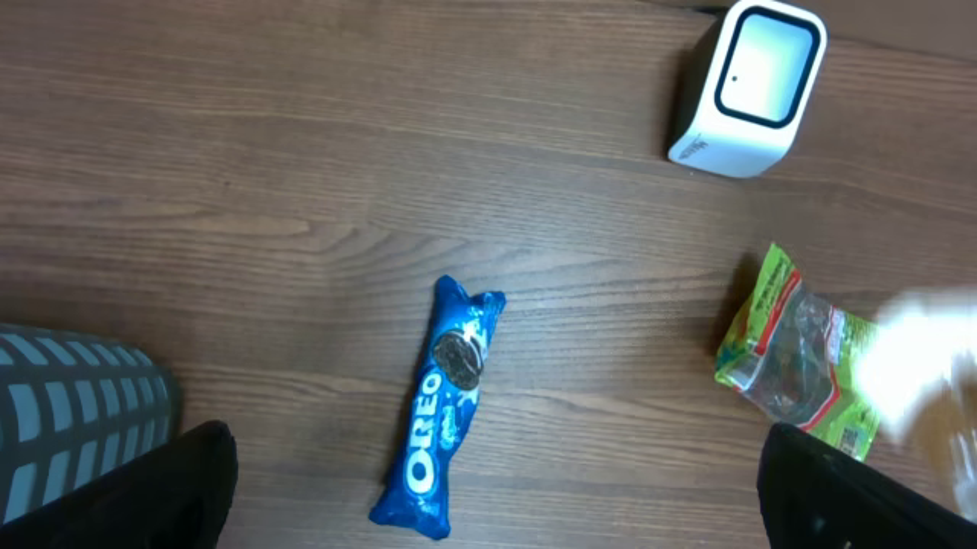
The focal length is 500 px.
Prompt: How deep is the green packet relative to the fingertips, in the gripper's pointing direction?
Response: 27.8 centimeters

Prompt: How deep is the blue Oreo pack relative to the fingertips, in the gripper's pointing direction?
Response: 17.8 centimeters

Prompt: Sideways adjustment for the blue Oreo pack?
Response: 5.6 centimeters to the left

